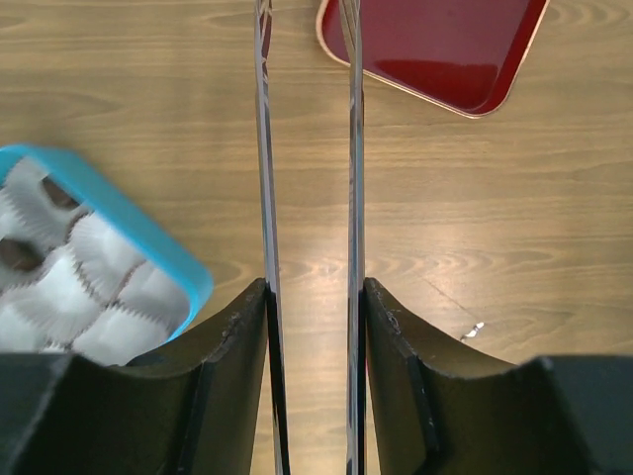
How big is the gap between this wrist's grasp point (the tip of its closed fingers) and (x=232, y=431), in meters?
0.07

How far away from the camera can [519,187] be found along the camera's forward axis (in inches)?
13.63

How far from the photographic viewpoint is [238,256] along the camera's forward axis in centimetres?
34.5

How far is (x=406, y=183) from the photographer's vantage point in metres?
0.34

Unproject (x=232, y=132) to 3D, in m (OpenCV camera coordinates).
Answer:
(-0.074, -0.092, 0.328)

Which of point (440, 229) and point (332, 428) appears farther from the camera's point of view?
point (332, 428)

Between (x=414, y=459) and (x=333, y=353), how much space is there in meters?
0.30

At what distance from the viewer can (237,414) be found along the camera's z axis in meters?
0.09

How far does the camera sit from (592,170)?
347 mm

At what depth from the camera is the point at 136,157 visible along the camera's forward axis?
32.8 cm

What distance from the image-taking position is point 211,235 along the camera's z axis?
34.1cm

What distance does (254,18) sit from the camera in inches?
12.36

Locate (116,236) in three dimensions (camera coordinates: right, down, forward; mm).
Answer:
(-170, -4, 320)

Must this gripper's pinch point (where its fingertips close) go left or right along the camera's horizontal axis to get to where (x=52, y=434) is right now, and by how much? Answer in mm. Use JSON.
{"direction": "left", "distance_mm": 22}

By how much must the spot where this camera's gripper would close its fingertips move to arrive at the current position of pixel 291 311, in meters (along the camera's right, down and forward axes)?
(-0.024, 0.047, 0.206)

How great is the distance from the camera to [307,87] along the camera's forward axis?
0.33 meters

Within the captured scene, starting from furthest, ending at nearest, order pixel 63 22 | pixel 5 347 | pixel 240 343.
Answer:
pixel 5 347 → pixel 63 22 → pixel 240 343

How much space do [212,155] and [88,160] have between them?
0.10 m

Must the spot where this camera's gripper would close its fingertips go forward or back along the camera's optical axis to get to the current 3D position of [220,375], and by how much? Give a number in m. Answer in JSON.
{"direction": "back", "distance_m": 0.073}

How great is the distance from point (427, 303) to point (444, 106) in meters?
0.17

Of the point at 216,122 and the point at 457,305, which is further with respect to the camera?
the point at 457,305

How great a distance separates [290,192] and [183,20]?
164 millimetres

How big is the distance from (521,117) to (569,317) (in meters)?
0.20

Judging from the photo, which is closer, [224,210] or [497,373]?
[497,373]

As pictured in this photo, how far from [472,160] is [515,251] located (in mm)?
94

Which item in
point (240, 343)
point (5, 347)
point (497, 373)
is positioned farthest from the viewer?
point (5, 347)

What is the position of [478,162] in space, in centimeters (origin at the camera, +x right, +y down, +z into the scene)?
(14.0, -6.9, 34.1)
